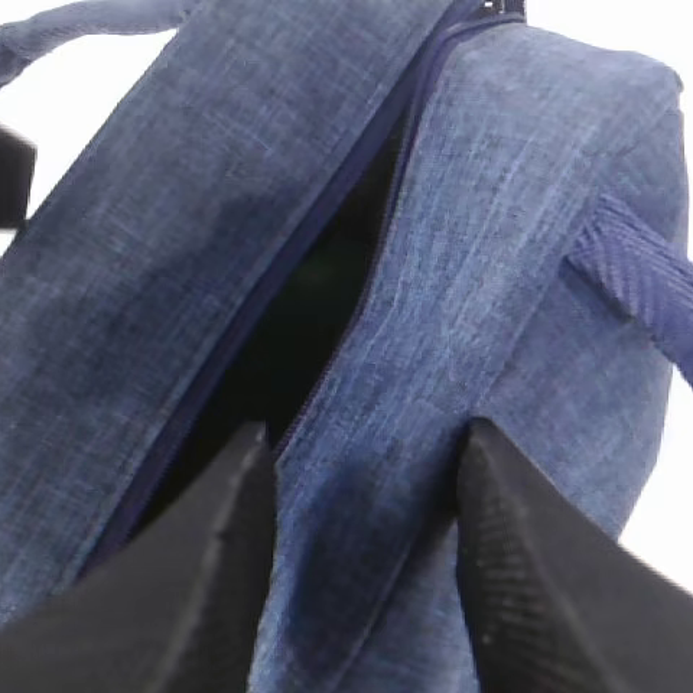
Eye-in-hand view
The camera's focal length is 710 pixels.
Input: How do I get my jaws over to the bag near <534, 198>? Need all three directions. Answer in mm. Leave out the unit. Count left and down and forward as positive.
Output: [-29, -43, 15]
